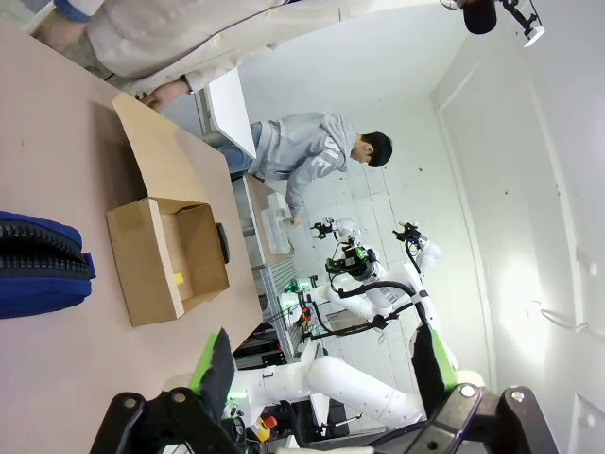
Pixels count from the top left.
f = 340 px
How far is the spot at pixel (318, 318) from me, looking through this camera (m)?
2.562 m
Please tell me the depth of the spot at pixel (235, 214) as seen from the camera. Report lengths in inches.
44.5 in
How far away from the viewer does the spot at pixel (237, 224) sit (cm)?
113.5 cm
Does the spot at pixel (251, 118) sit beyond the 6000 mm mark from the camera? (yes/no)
no
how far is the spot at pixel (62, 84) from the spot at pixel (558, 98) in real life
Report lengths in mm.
2193 mm
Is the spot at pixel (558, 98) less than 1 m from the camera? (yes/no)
no
